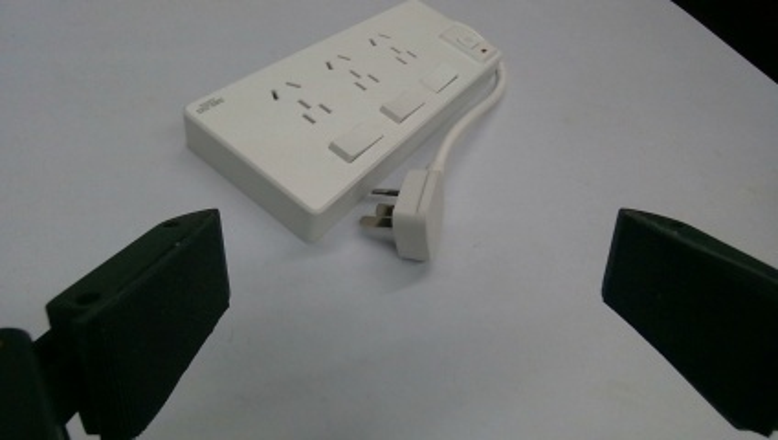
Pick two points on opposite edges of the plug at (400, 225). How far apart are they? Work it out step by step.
True size: about 3.5 cm
Edges: (398, 254), (404, 181)
Apparent size = sqrt((404 - 398)^2 + (254 - 181)^2) = 73 px
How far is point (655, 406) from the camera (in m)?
0.190
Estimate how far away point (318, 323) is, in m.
0.170
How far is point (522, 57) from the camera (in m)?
0.350
